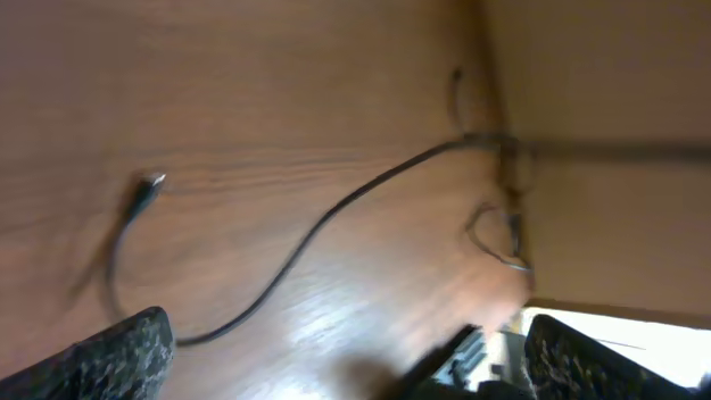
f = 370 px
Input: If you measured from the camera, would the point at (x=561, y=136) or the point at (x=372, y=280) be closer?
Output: point at (x=372, y=280)
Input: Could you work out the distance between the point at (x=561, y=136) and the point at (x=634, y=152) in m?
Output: 0.145
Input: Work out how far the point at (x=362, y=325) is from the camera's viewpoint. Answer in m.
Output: 0.487
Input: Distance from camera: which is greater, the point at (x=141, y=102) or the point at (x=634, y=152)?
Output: point at (x=634, y=152)
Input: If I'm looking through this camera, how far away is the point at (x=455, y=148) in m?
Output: 0.716
